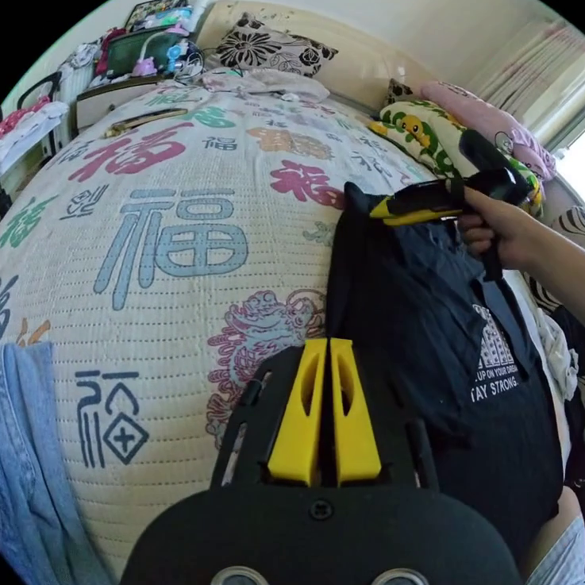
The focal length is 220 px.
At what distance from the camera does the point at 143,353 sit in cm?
15.6

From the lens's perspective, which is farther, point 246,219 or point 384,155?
point 384,155

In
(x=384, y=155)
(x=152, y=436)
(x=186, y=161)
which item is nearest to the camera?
(x=152, y=436)

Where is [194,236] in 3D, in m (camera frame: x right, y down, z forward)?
(-0.109, -0.064, 0.239)

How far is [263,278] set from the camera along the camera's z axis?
230mm

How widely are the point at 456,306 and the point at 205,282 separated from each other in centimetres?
34.5

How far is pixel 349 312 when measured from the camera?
0.223 metres

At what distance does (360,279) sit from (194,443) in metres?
0.231

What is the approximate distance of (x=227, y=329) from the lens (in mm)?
189

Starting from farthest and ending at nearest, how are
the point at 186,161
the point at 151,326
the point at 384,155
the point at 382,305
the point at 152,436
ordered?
the point at 384,155 > the point at 186,161 > the point at 382,305 > the point at 151,326 > the point at 152,436

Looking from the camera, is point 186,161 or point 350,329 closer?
point 350,329

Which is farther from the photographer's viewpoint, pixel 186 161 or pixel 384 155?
pixel 384 155

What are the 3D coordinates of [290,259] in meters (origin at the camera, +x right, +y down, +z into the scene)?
(-0.003, -0.038, 0.256)

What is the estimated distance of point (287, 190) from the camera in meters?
0.343

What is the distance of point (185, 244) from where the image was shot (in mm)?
230

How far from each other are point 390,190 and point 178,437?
23.16 inches

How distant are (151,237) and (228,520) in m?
0.262

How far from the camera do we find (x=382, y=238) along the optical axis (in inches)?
12.20

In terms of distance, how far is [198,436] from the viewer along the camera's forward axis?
0.133m

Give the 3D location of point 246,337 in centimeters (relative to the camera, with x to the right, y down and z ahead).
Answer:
(-4.0, 3.8, 18.9)

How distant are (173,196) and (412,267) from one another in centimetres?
35.0

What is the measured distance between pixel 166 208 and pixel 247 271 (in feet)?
0.478

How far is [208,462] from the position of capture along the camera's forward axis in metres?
0.123
